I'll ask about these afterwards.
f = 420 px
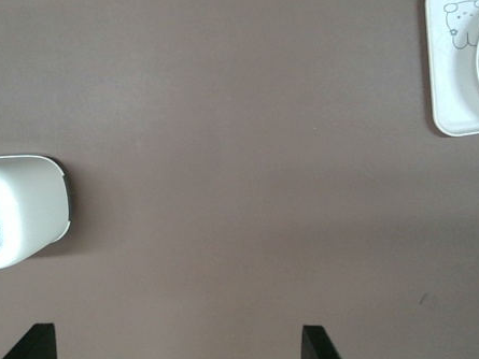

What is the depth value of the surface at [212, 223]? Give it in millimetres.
638 mm
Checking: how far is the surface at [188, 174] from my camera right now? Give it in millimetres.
628 mm
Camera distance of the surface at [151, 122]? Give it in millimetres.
617 mm
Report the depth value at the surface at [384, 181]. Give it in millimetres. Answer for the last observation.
640 mm
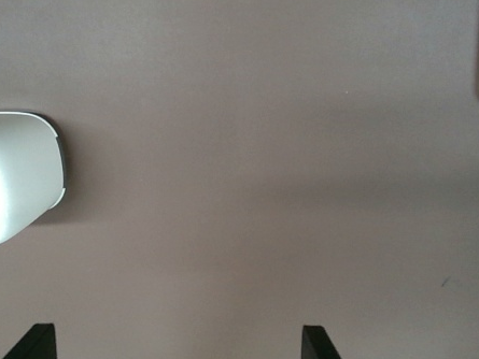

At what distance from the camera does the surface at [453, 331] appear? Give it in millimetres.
648 mm
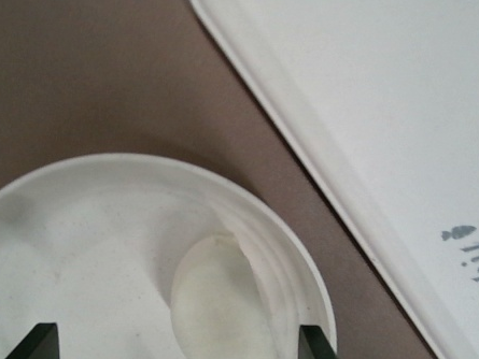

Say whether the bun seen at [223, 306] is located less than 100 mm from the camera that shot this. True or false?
false
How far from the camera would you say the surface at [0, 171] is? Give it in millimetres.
202 mm
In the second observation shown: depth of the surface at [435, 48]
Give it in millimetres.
540 mm
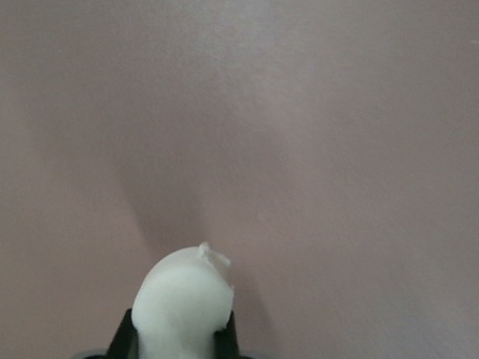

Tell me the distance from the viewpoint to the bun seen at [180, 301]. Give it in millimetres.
145 mm
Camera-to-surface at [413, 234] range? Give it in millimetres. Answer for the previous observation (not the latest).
218 mm
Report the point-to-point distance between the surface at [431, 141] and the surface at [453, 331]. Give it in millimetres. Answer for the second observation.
300 mm
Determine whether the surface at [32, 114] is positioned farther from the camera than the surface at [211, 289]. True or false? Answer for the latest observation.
true
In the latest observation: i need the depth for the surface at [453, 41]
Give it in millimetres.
225 mm
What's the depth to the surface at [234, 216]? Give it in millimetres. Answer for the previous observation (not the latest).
204 mm
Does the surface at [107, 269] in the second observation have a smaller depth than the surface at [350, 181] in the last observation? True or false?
false
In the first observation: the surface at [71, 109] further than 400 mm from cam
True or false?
true
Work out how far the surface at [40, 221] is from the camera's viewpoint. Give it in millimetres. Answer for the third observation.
199 mm
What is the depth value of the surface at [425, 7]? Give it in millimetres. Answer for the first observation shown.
608 mm
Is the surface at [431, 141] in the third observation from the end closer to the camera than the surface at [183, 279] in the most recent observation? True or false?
false
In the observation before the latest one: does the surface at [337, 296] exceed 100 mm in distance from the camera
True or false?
true
